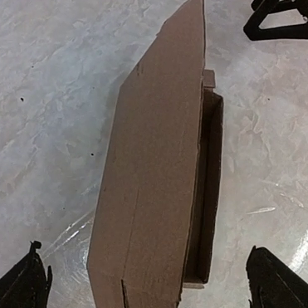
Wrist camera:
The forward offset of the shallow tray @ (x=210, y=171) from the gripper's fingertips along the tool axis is 17 centimetres.
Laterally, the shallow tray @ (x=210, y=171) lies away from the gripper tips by 7 centimetres to the right.
